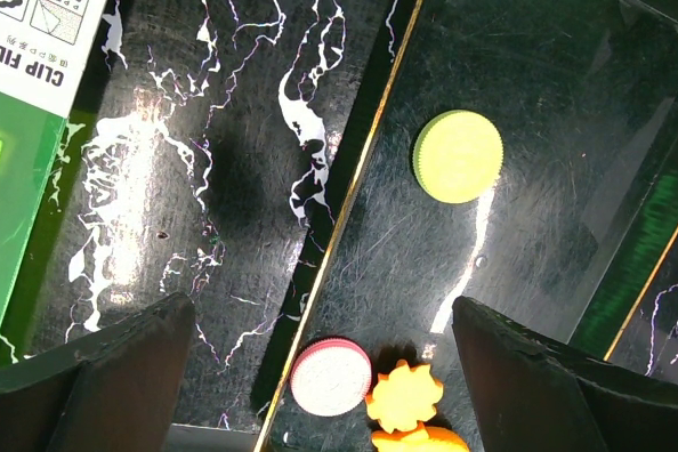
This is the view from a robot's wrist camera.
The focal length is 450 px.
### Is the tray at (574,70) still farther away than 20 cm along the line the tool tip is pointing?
nope

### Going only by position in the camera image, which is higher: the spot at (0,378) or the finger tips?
the finger tips

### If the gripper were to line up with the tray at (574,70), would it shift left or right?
right

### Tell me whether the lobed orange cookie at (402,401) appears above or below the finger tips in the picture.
below

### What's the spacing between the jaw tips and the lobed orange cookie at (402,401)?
about 0.123 m

